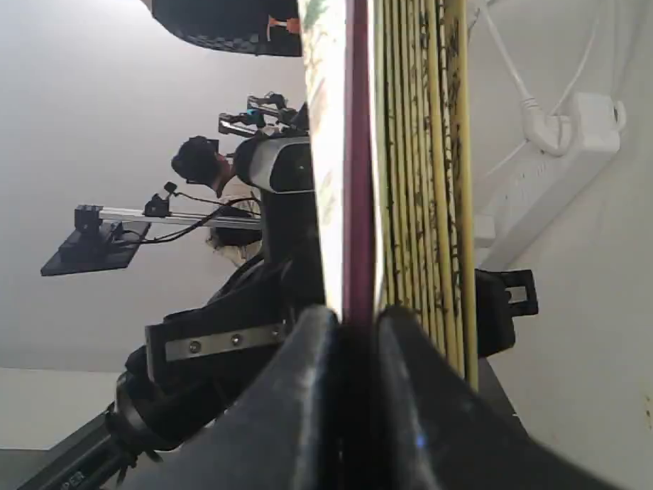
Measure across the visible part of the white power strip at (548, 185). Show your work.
Real span ≈ 6.2 cm
Edge pixels: (519, 158), (567, 203)
Span in the image = √((567 − 519)² + (203 − 158)²) = 66 px
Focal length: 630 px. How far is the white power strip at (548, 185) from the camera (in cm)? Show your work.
Distance from the camera = focal length × real span ÷ span in the image = 630 × 6.2 ÷ 66 = 59.2 cm
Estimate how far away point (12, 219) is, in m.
3.683
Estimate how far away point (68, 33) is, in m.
3.313
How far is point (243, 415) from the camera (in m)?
0.075
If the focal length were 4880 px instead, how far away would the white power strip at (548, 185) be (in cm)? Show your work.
Distance from the camera = focal length × real span ÷ span in the image = 4880 × 6.2 ÷ 66 = 458.4 cm
